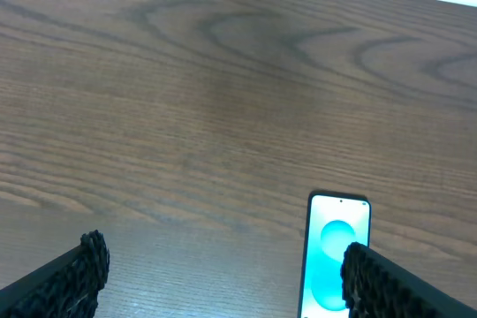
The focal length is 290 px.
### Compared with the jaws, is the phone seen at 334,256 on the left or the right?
right

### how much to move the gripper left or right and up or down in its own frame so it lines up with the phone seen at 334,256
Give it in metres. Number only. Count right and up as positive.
(0.128, -0.179)

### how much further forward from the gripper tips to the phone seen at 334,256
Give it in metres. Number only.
0.181

